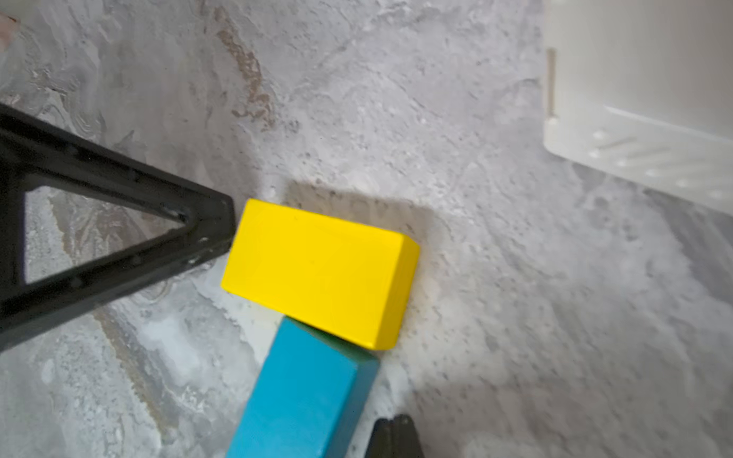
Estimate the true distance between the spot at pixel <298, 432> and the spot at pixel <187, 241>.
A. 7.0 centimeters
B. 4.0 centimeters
A
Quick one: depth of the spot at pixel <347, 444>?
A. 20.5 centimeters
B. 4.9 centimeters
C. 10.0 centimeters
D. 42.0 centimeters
C
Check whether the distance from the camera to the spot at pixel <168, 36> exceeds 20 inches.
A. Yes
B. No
B
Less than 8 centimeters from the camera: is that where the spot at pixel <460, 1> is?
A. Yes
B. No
B
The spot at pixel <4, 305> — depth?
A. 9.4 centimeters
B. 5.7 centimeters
A
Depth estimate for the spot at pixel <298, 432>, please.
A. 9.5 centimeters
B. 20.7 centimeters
A
